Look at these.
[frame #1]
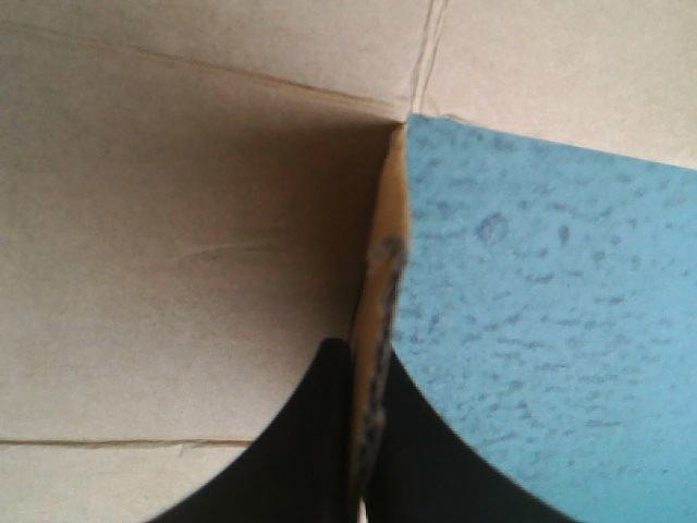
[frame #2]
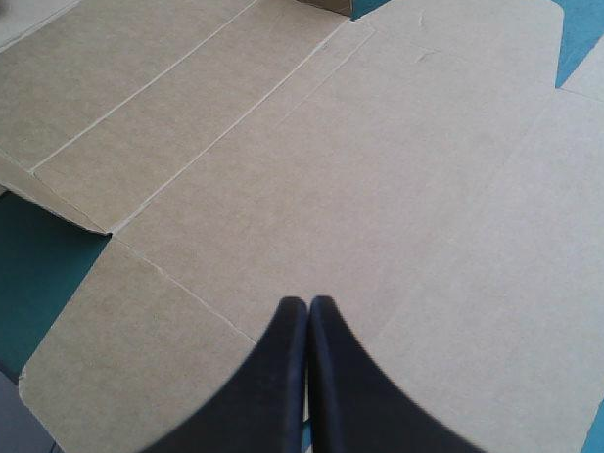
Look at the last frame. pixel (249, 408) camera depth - 2.9 inches
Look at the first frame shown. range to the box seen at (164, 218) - 5.0 inches
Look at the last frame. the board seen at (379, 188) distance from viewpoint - 12.7 inches
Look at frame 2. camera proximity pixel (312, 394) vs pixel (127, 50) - pixel (312, 394)
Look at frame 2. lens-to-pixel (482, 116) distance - 13.7 inches
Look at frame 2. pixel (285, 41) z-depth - 16.7 inches
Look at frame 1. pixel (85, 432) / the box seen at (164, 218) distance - 2.4 inches
